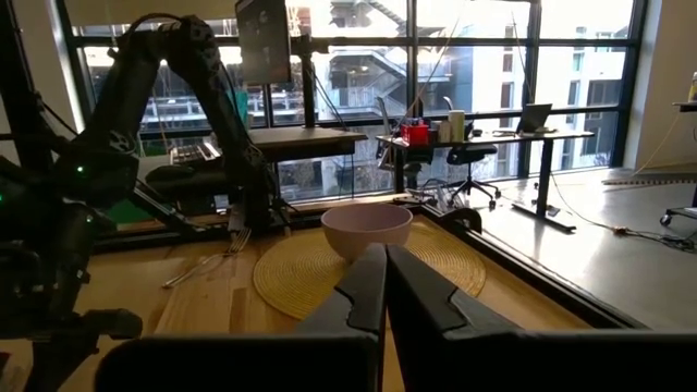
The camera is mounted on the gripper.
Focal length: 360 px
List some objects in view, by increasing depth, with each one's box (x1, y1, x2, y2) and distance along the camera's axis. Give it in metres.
yellow woven placemat: [253, 222, 486, 320]; 0.538 m
pink bowl: [321, 204, 413, 262]; 0.626 m
silver fork: [162, 228, 252, 289]; 0.671 m
black monitor: [235, 0, 292, 84]; 1.138 m
standing desk: [97, 126, 367, 252]; 1.144 m
red box: [401, 125, 429, 146]; 2.420 m
black monitor: [516, 103, 552, 133]; 2.875 m
black office chair: [443, 97, 501, 209]; 3.135 m

